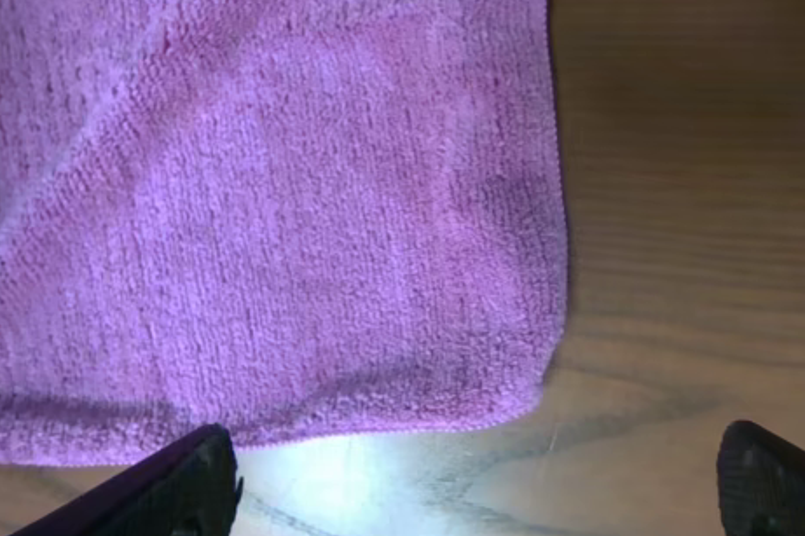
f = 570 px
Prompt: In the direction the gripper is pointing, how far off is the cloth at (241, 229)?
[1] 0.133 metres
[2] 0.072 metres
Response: [1] 0.133 metres

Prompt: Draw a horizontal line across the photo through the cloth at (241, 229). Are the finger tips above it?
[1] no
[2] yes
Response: [1] no

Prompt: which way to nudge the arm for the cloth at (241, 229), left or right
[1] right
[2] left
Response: [2] left

